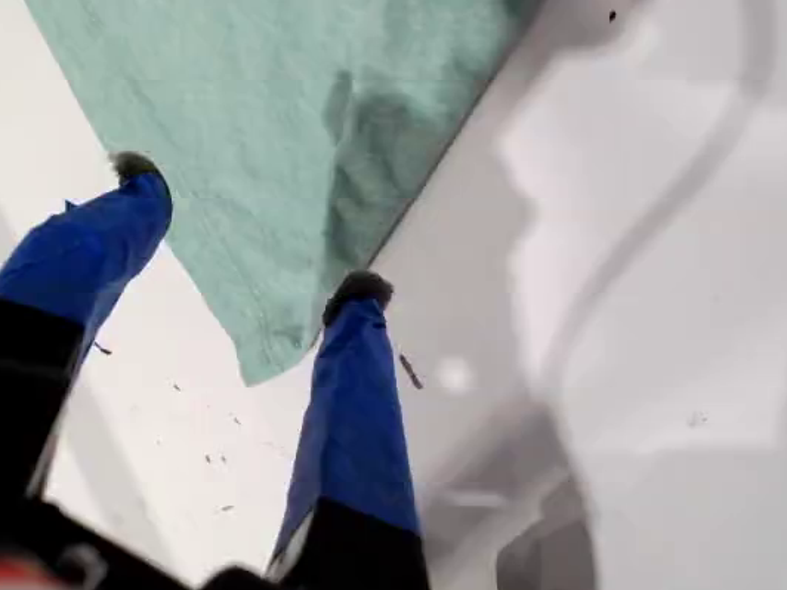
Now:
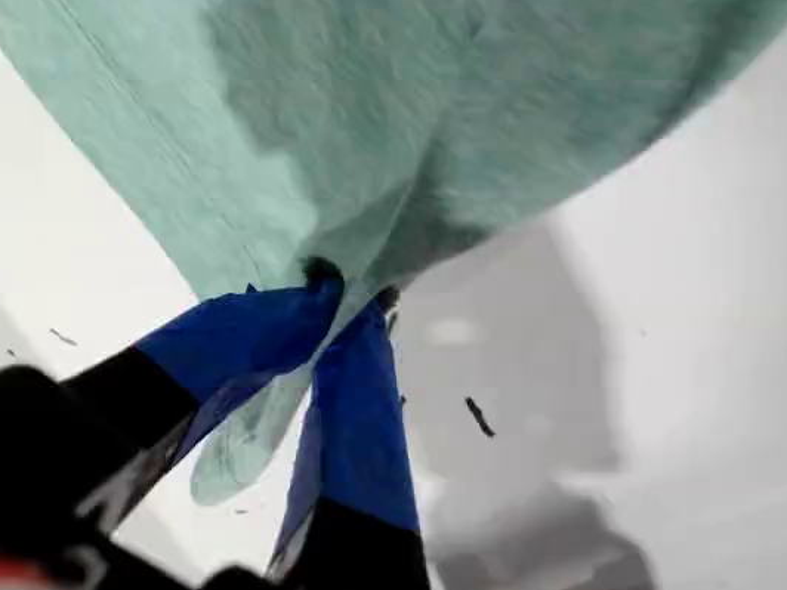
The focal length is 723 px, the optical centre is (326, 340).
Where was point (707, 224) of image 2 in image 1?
[551, 189]
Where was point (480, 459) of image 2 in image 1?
[418, 414]
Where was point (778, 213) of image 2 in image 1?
[592, 176]
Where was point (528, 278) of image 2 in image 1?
[442, 243]
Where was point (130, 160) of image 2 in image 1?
[174, 173]
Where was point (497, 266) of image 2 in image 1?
[420, 236]
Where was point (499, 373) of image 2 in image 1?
[427, 328]
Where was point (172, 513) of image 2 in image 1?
[161, 519]
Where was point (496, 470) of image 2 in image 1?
[431, 425]
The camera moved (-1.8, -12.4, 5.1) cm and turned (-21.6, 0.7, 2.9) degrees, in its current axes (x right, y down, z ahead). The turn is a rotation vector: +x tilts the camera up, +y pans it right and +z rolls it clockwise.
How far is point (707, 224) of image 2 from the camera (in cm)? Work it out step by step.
Same point in image 1: (551, 189)
Lens distortion: small
Corrected for the turn = (551, 189) rotated by (21.6, -0.7, -2.9) degrees = (563, -149)
Shift in y = -149 - 224 = -373 px
Pixels from centre = -149 - 340 = -489 px
Depth = (focal length × move down - pixels from centre × move ahead) / shift = (723 × (-12.4) - (-489) × 5.1) / (-373) = (-8965.2 - (-2493.9)) / (-373) = -6471.3 / (-373) = 17.3 cm
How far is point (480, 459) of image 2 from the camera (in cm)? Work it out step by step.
Same point in image 1: (418, 414)
Lens distortion: small
Corrected for the turn = (418, 414) rotated by (21.6, -0.7, -2.9) degrees = (409, 131)
Shift in y = 131 - 459 = -328 px
Pixels from centre = 131 - 340 = -209 px
Depth = (focal length × move down - pixels from centre × move ahead) / shift = (723 × (-12.4) - (-209) × 5.1) / (-328) = (-8965.2 - (-1065.9)) / (-328) = -7899.3 / (-328) = 24.1 cm
